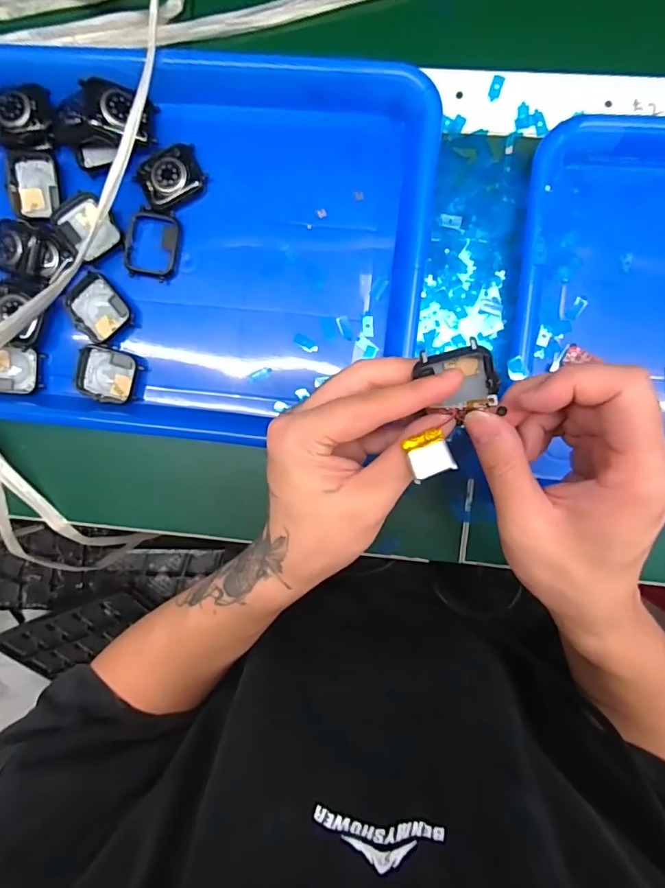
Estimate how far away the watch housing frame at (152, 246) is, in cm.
33.6
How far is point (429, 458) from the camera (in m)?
0.22
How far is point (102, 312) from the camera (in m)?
0.34
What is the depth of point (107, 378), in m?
0.34
